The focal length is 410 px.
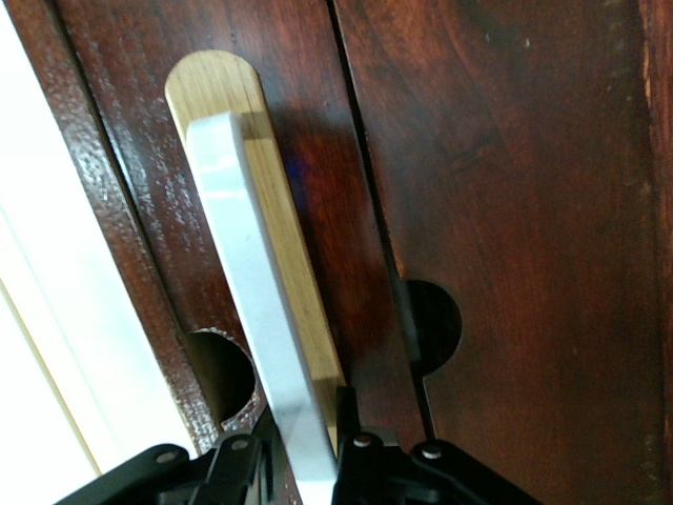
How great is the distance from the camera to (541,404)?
0.17 m

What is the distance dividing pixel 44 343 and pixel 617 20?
0.23 meters

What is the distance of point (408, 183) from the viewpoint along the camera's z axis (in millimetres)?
143

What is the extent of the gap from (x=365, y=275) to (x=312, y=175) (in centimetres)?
4.1

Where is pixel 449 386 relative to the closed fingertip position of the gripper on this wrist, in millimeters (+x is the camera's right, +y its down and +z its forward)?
(57, 0, 2)

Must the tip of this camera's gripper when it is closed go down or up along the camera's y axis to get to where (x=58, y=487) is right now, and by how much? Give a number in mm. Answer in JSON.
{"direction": "down", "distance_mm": 43}

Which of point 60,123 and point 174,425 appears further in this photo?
point 174,425

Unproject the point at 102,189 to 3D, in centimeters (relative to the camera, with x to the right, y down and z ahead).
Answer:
(-8.1, -2.3, 13.8)

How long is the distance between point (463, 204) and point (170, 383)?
0.13m

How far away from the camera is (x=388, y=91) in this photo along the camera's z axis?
134 mm

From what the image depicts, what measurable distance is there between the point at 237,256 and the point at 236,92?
0.06 m

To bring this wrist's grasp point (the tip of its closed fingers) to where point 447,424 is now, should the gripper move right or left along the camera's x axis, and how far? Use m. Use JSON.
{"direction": "right", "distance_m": 0.057}

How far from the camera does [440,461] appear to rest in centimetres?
10.2

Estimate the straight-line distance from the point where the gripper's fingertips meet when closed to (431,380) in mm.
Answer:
49

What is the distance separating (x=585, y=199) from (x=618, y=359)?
71 mm

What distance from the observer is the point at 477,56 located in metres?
0.13

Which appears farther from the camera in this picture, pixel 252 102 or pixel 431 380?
pixel 431 380

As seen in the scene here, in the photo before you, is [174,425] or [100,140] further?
[174,425]

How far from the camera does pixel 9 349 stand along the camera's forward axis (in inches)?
5.98

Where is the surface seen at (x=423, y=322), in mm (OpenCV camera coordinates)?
(32, 25, 158)

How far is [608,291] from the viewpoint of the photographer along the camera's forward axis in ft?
0.52

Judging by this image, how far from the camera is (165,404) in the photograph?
16.2cm

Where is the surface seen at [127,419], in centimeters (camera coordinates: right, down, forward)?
(-8.5, 6.4, 16.2)

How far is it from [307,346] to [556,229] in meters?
0.10

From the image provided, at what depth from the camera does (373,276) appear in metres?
0.15
